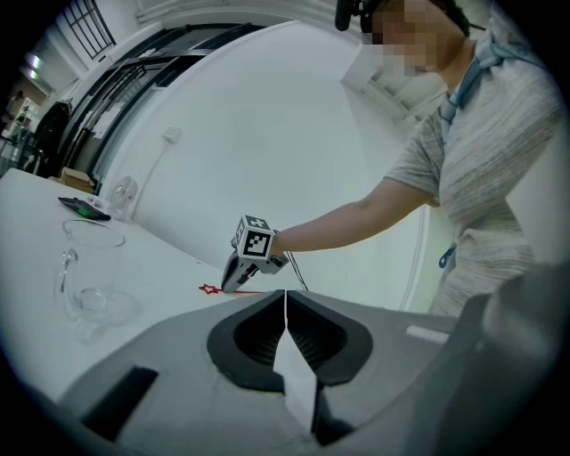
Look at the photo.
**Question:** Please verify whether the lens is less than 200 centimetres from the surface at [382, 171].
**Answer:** Yes

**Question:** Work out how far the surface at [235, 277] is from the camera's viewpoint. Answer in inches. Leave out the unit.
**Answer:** 11.5

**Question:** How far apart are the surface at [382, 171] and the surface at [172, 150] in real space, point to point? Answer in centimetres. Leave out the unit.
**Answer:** 135.2

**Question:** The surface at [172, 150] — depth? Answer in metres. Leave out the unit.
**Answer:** 0.538

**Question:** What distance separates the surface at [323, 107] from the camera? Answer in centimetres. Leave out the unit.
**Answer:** 73.4

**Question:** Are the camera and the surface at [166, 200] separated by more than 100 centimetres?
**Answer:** No

